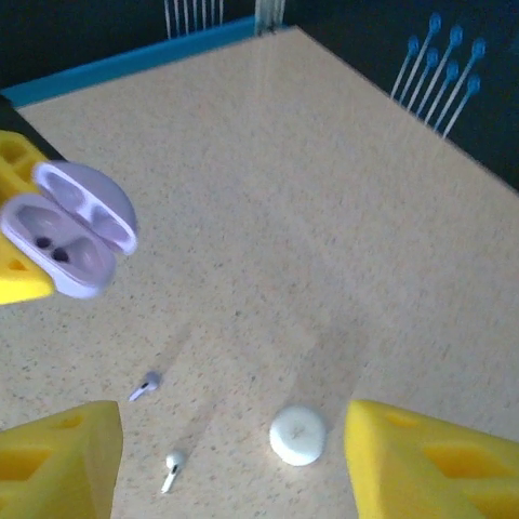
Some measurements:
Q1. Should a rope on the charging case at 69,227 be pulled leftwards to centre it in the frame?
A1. No

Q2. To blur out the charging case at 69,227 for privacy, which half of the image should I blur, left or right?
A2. Left

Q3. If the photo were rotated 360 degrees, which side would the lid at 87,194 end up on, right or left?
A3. Left

